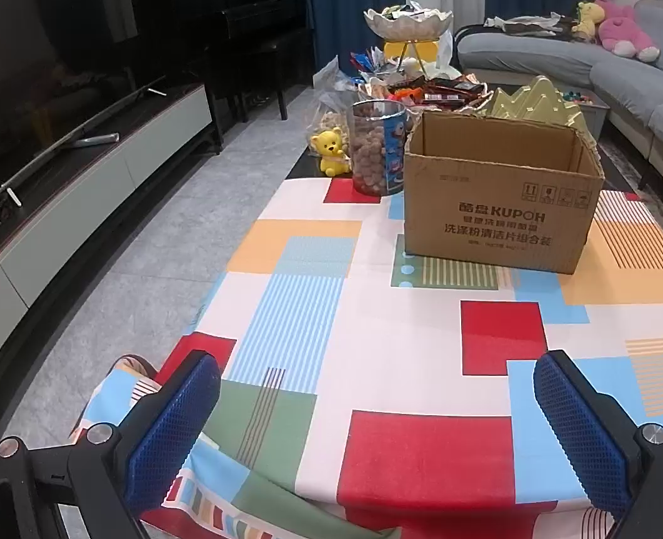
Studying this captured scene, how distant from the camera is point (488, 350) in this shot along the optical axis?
0.376 metres

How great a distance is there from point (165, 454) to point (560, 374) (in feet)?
0.337

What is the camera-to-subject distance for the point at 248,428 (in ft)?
1.141

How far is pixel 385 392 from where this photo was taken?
14.21 inches

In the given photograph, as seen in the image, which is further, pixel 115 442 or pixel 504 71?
pixel 504 71

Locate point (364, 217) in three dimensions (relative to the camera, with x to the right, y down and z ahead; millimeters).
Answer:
(51, -80, 589)

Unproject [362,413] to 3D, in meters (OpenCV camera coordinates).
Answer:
(0.027, 0.137, 0.346)

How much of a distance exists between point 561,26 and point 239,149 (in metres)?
2.085

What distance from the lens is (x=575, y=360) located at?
341mm

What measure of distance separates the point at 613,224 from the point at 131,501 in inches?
26.24

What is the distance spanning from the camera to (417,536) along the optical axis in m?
0.296

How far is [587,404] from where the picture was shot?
74 mm

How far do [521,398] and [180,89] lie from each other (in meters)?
1.906

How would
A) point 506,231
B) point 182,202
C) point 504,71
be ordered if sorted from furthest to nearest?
point 504,71 → point 182,202 → point 506,231

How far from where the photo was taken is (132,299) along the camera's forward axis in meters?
1.145

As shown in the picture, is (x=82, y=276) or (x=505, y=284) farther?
(x=82, y=276)

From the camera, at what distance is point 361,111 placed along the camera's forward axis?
23.88 inches

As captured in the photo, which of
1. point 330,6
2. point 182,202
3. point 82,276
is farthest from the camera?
point 330,6

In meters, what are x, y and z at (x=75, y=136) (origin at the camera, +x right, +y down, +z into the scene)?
(-1.103, -0.529, 1.291)

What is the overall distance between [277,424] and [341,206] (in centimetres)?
37.9

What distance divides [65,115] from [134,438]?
1.693 metres

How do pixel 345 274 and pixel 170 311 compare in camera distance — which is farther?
pixel 170 311

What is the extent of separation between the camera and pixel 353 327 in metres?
0.428
